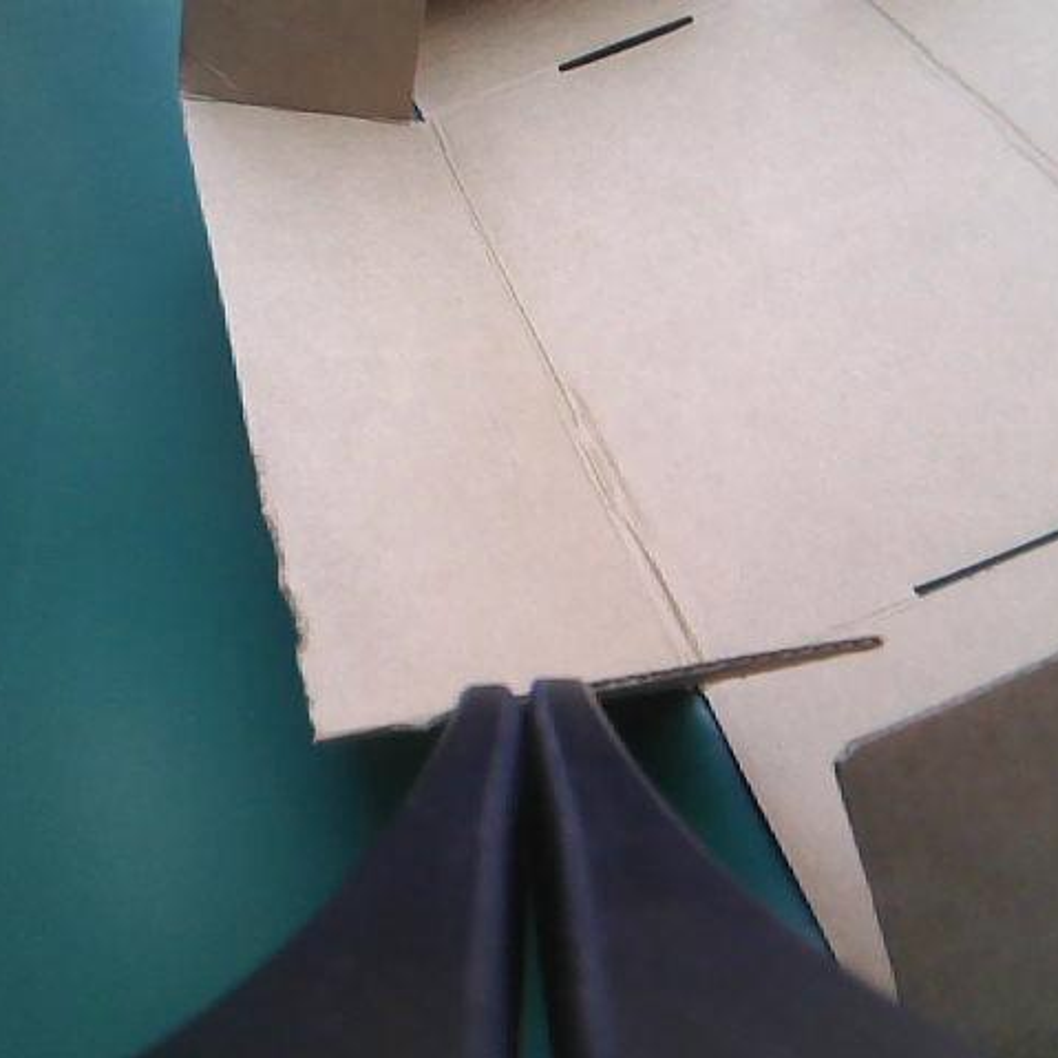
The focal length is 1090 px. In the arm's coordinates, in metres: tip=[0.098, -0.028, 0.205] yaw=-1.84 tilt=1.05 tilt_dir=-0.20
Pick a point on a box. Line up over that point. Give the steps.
Box: pixel (696, 332)
Where the gripper would land: (612, 1046)
Error right in the image ≈ 0.043 m
Error up in the image ≈ 0.203 m
Image right, in the arm's axes = (cos(yaw), sin(yaw)) = (cos(-1.84), sin(-1.84)) = (-0.266, -0.964)
Image up, in the arm's axes = (-sin(yaw), cos(yaw)) = (0.964, -0.266)
Move = error right * image right + error up * image up = 0.043 * (-0.266, -0.964) + 0.203 * (0.964, -0.266) = (0.184, -0.095) m
Target = tip + move = (0.098, -0.028) + (0.184, -0.095) = (0.282, -0.123) m
Distance to move = sqrt(0.184^2 + (-0.095)^2) = 0.207 m
Already lined up (within 0.02 m)? 0.207 >= 0.02, so no
